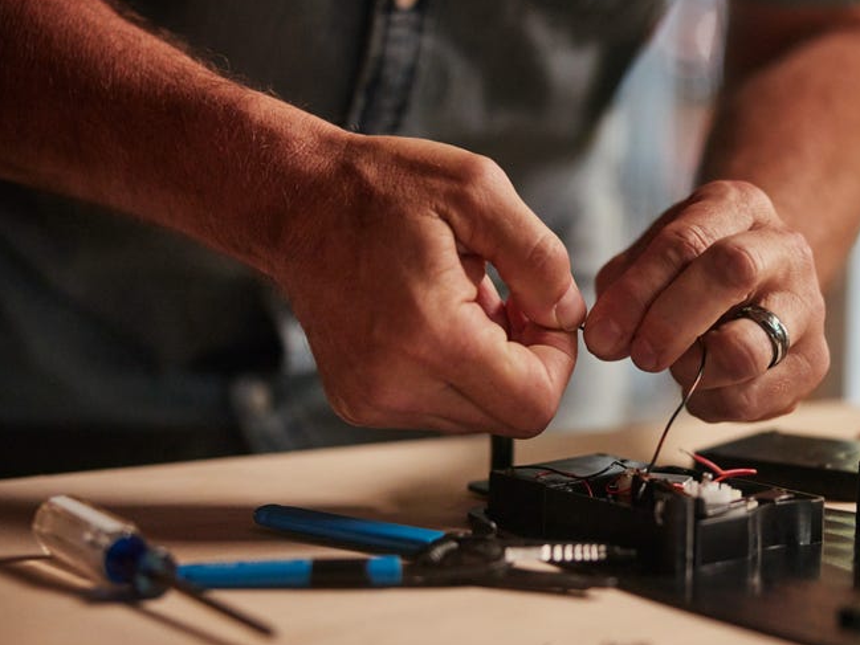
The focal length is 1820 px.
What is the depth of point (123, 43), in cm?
72.8
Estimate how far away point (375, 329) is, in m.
0.631
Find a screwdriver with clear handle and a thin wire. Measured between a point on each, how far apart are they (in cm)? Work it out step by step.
Screwdriver with clear handle: at (118, 554), depth: about 56.2 cm
Thin wire: at (677, 411), depth: about 67.5 cm
Difference across the image: about 18.2 cm
Depth difference = 67.5 - 56.2 = 11.3 cm
Total distance = sqrt(difference across the image^2 + depth difference^2) = sqrt(18.2^2 + 11.3^2) = 21.4 cm
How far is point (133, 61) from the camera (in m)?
0.720
